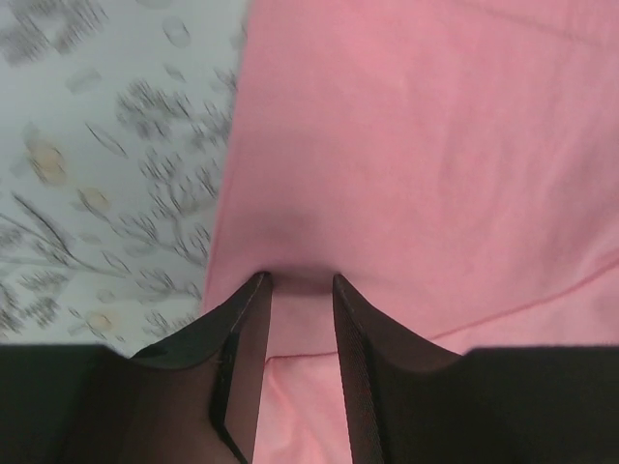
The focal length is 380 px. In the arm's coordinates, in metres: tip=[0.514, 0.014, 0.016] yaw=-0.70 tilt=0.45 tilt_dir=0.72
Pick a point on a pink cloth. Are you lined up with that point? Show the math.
Pink cloth: at (424, 145)
Where the gripper would land: (297, 273)
Gap right in the image ≈ 0.044 m
Gap up in the image ≈ 0.052 m
Image right, in the arm's axes = (cos(yaw), sin(yaw)) = (cos(-0.70), sin(-0.70)) = (0.765, -0.644)
Image up, in the arm's axes = (-sin(yaw), cos(yaw)) = (0.644, 0.765)
Move = gap right · image right + gap up · image up = 0.044 · (0.765, -0.644) + 0.052 · (0.644, 0.765) = (0.067, 0.011) m
Target = tip + move = (0.514, 0.014) + (0.067, 0.011) = (0.581, 0.025) m
Distance to move = √(0.067² + 0.011²) = 0.068 m
Lined up (within 0.02 m)? 0.068 ≥ 0.02, so no
